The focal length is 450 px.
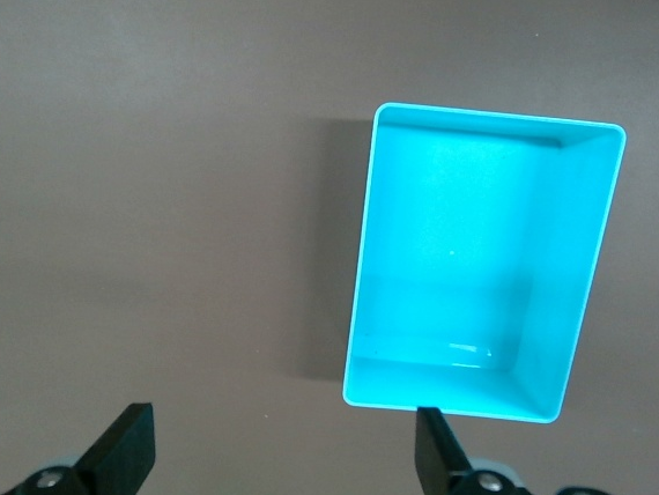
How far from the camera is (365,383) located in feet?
1.741

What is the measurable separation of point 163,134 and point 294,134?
15.8 centimetres

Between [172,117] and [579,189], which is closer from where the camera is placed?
[579,189]

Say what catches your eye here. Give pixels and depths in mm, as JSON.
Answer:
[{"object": "bin", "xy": [483, 264], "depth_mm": 567}]

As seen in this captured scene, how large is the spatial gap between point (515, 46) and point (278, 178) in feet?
1.030

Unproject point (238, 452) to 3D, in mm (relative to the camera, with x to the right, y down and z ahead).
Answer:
(-127, 288, 618)

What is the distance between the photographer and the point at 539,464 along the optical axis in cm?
62.2

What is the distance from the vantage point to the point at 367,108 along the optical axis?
1.742 ft

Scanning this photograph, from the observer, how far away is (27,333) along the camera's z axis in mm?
583

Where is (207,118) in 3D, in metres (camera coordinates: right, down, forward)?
(-0.146, -0.154, 0.532)

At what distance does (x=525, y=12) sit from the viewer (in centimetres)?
51.2

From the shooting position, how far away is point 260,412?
23.87 inches

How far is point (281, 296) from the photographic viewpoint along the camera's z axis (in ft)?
1.885

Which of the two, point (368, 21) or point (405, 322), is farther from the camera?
point (405, 322)

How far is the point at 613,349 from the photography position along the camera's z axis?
0.590m

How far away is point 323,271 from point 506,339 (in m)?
0.257

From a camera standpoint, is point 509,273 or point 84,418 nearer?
point 509,273

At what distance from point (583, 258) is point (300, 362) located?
35.8 cm
